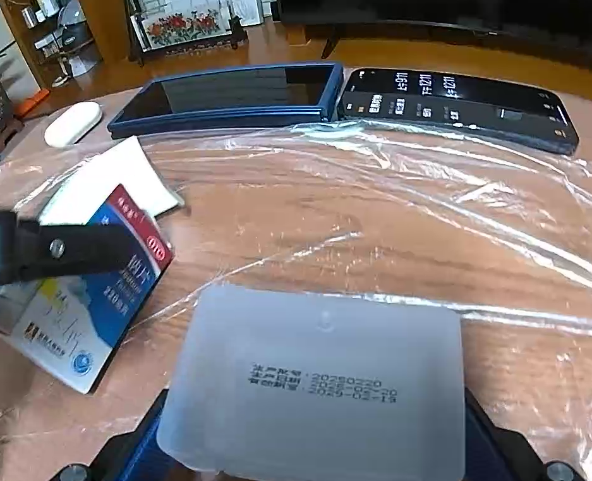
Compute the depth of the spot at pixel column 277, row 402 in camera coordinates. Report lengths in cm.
Approx. 9.2 centimetres.
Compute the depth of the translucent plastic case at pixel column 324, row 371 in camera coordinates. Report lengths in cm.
Approx. 9.6 centimetres.
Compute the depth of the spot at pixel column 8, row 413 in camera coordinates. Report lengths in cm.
Approx. 13.5 centimetres.
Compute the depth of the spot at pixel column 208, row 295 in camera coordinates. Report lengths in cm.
Approx. 11.4 centimetres.
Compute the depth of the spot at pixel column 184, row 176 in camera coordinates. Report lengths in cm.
Approx. 21.3 centimetres.
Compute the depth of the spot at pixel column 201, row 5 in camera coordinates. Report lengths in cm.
Approx. 114.5 centimetres.
